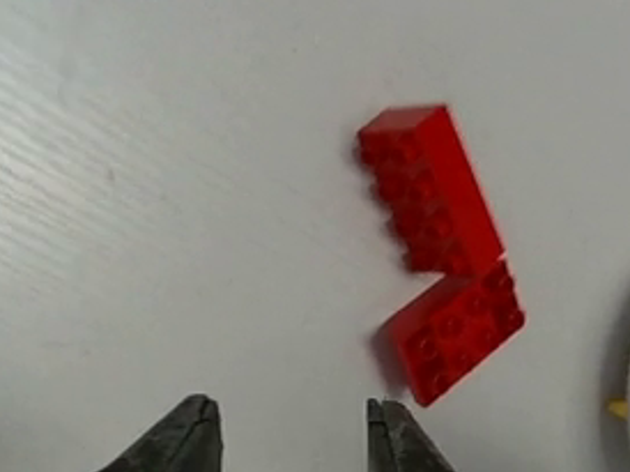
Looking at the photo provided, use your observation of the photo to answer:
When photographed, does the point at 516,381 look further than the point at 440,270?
Yes

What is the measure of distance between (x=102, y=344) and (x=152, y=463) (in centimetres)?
17.9

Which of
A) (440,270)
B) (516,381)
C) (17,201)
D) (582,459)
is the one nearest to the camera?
(17,201)

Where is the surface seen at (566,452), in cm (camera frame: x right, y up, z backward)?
(12.1, -10.4, -42.6)

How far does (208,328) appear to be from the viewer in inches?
11.95

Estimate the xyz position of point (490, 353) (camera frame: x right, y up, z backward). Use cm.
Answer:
(7.1, -4.8, -36.1)

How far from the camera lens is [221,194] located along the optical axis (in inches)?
12.00

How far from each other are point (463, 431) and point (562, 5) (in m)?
0.192

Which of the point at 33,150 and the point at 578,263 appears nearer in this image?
the point at 33,150

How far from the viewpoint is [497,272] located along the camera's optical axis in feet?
1.181

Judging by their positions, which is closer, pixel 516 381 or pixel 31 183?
pixel 31 183

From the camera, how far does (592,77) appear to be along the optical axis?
42.1cm

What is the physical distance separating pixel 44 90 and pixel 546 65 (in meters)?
0.226

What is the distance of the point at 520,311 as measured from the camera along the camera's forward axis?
1.199 ft

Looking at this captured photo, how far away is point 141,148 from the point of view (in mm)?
287

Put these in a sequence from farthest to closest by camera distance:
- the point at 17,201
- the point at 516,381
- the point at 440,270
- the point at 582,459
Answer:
the point at 582,459 → the point at 516,381 → the point at 440,270 → the point at 17,201

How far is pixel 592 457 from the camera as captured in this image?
439mm

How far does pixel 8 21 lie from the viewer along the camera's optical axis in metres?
0.261

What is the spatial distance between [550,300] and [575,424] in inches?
2.63

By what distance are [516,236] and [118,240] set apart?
18.7 centimetres

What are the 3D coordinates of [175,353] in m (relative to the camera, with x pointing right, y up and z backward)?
(-0.046, -0.039, -0.297)

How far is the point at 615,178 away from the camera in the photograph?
0.436 metres

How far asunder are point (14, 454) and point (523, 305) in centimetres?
23.0
